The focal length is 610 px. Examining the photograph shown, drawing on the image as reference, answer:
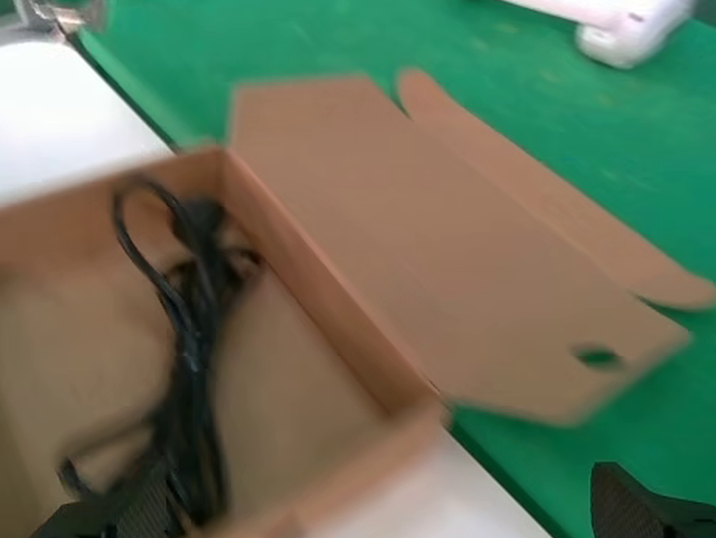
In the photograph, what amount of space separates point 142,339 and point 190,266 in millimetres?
51

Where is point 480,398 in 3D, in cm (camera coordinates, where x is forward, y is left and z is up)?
(29.2, -5.8, -6.1)

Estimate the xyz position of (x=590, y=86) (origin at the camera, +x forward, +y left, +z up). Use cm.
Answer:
(56.3, -21.8, 17.1)

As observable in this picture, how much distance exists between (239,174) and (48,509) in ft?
0.715

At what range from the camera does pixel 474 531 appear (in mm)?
300

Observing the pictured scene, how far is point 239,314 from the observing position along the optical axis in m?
0.373

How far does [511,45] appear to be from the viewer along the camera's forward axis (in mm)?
607

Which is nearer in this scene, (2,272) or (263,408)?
(263,408)

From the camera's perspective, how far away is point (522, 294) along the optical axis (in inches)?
14.41

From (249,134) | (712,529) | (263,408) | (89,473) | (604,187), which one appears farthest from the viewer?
(604,187)

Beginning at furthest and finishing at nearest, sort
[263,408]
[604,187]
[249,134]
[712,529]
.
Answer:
[604,187], [249,134], [263,408], [712,529]

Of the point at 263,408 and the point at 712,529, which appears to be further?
the point at 263,408

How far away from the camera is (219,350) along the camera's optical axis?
0.355 meters

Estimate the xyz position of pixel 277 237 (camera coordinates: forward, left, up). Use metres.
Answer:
(0.382, 0.051, 0.020)

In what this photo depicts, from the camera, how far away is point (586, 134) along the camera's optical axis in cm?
51.1

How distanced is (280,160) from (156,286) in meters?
0.123

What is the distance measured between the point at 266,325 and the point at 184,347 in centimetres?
6.4

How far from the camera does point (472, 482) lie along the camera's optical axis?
317 mm

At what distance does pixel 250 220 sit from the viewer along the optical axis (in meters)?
0.401

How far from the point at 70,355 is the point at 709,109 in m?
0.559

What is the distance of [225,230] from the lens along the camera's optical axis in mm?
408

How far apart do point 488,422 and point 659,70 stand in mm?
444

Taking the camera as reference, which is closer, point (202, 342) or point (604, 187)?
point (202, 342)
